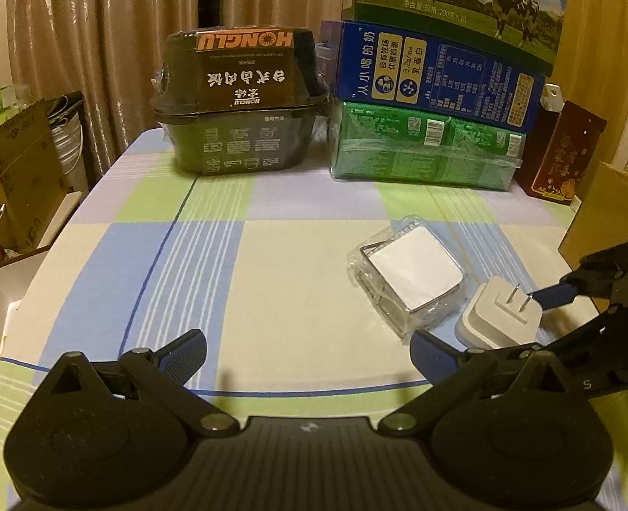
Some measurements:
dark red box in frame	Yes.
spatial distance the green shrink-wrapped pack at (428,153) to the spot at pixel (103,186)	37.1 cm.
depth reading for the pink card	Not in frame.
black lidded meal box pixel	(235,102)
